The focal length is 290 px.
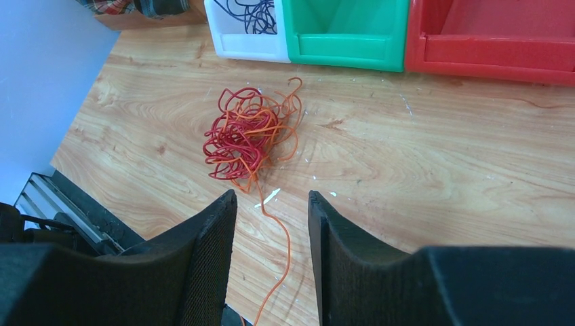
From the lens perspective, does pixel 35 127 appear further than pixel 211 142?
Yes

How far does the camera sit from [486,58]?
0.206 metres

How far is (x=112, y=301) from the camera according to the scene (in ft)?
0.146

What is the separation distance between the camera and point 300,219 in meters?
0.275

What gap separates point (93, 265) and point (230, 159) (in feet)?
0.858

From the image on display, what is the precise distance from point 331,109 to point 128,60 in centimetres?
48.3

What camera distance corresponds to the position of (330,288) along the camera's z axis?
7.1cm

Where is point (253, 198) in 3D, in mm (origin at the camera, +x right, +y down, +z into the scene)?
(-33, 40, 311)

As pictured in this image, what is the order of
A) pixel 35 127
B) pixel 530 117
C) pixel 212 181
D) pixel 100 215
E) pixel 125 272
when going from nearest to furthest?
1. pixel 125 272
2. pixel 530 117
3. pixel 212 181
4. pixel 100 215
5. pixel 35 127

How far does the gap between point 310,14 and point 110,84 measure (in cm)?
47.4

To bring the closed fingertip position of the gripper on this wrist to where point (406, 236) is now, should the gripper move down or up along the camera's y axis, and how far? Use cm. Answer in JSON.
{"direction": "down", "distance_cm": 3.8}

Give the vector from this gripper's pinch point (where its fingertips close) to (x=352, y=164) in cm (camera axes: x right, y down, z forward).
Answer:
(6.8, -1.6, 11.9)

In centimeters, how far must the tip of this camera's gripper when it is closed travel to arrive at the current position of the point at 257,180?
15.9

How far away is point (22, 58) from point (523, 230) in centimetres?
80.7

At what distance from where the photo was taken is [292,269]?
26.3 centimetres

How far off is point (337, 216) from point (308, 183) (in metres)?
0.176

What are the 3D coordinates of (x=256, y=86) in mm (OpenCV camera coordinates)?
(-35, -94, 368)

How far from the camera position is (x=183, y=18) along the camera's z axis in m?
0.492

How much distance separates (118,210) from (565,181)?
49.5 cm

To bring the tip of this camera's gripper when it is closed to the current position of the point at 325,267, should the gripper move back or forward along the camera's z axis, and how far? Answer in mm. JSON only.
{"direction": "back", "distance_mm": 68}

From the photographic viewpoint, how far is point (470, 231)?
0.206 metres

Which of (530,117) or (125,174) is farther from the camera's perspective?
(125,174)

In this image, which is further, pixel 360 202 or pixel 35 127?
pixel 35 127

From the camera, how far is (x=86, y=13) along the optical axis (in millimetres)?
623

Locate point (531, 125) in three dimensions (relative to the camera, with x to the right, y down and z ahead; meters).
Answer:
(0.179, -0.026, 0.209)

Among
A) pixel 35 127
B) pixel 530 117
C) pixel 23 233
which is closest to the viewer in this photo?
pixel 530 117

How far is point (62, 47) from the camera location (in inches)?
23.83
